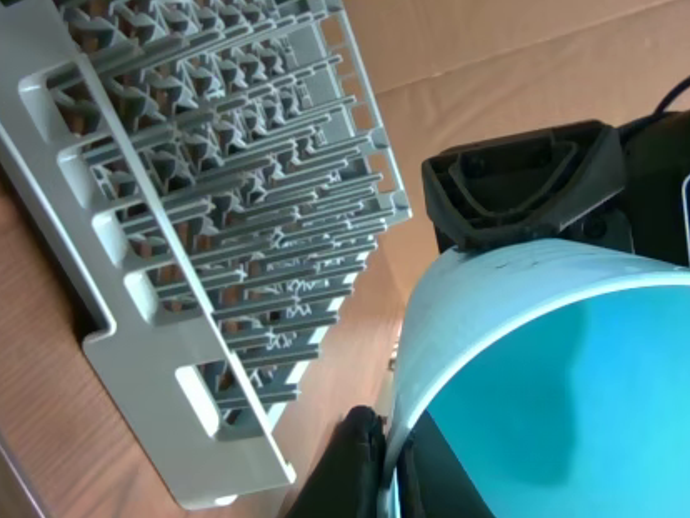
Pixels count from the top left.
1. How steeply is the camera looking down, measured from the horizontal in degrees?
23
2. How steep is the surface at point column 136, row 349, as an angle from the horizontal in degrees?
86
